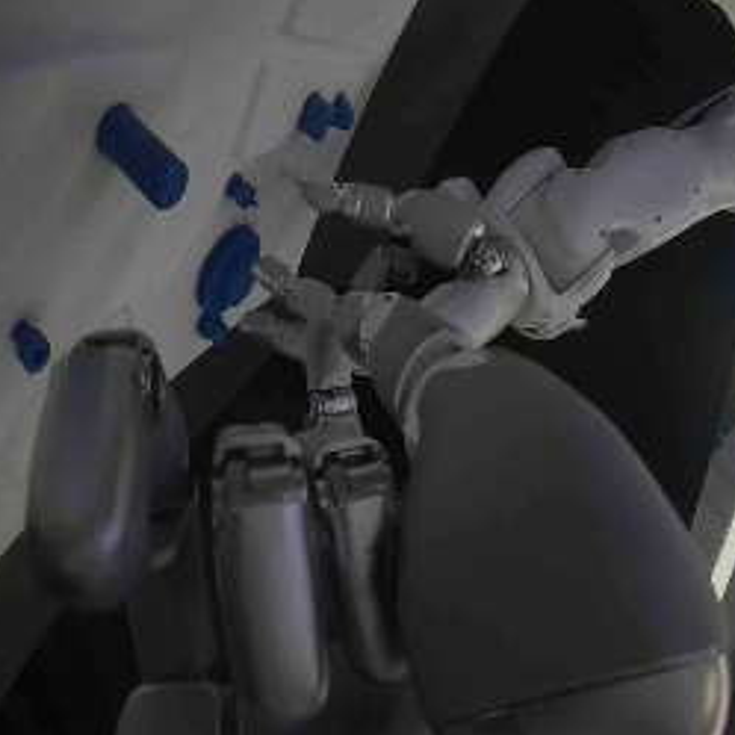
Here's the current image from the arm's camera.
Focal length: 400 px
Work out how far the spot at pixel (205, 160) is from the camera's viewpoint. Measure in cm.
Roughly 21.2 centimeters.
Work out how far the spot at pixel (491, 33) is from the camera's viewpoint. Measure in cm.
Its depth is about 52.0 centimeters.
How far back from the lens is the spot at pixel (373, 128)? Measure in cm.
Roughly 40.0 centimeters from the viewpoint.
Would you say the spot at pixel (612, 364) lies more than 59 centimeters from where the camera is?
Yes.
